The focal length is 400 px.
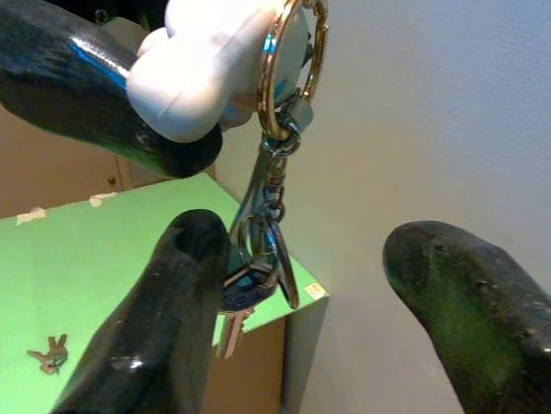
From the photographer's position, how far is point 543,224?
0.30 m

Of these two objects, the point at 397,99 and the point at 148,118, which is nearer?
the point at 148,118

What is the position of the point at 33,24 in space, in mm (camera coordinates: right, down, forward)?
(-48, -36, 81)

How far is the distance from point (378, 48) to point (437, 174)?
0.480 feet

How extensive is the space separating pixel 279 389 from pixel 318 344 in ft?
0.63

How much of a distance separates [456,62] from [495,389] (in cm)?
33.7

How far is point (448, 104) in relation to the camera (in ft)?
1.16

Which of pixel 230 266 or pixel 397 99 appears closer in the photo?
pixel 230 266

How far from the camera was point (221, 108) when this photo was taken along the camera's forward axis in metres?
0.07

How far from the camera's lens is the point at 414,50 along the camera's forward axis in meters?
0.37

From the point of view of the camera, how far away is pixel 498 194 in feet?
1.07

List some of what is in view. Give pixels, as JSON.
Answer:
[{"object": "metal ring", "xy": [290, 59]}]

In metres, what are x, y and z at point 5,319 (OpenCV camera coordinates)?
(-0.364, 0.151, 0.540)

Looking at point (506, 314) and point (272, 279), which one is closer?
point (506, 314)

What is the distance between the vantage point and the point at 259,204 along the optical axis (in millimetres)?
103

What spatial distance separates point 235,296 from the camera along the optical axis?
0.354 ft

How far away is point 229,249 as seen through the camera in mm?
100

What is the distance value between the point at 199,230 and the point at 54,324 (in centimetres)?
54.1
